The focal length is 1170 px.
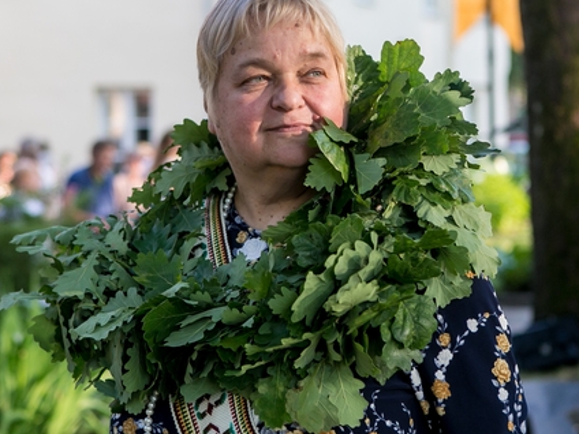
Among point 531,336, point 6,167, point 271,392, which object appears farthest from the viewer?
point 6,167

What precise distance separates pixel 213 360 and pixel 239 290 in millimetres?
142

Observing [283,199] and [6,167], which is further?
[6,167]

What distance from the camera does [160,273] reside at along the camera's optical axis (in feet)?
7.28

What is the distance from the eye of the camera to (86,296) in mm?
2278

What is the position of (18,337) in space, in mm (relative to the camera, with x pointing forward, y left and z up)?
(6278, 1444, -645)

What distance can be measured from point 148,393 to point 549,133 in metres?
6.28

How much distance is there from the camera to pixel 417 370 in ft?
6.73

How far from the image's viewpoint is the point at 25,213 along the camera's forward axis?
9315 millimetres

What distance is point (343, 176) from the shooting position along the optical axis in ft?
6.88

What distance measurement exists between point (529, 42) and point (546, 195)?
107 centimetres

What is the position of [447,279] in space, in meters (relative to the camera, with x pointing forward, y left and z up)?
(2.04, -0.28, -0.11)

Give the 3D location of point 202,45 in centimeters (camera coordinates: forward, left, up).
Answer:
(227, 17, 33)

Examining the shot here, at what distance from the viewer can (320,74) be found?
2180 millimetres

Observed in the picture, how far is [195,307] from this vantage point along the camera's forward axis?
212 cm

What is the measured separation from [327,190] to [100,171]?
9.01m

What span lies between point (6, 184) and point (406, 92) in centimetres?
890

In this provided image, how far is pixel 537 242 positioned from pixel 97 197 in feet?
13.3

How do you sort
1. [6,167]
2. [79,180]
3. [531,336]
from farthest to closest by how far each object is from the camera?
1. [6,167]
2. [79,180]
3. [531,336]

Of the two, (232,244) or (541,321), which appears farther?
(541,321)

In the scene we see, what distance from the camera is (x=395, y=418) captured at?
2.06 meters

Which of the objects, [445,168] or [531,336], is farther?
[531,336]

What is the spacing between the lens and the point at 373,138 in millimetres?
2197
